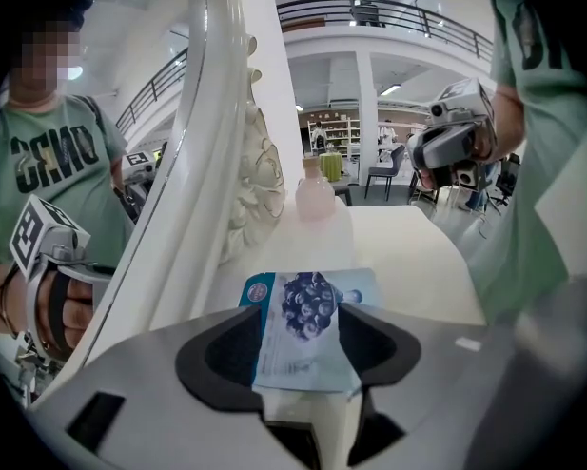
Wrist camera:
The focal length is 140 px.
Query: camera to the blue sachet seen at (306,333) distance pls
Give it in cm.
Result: 11.7 centimetres.
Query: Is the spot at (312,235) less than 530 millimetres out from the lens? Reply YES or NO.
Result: YES
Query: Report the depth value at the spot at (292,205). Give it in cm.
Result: 31.6 centimetres from the camera.
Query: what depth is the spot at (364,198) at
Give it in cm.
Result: Maybe 209.1 centimetres.
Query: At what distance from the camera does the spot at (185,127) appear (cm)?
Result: Depth: 9.5 centimetres.
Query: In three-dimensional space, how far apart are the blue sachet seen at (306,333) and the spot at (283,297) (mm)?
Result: My estimate is 45 millimetres.
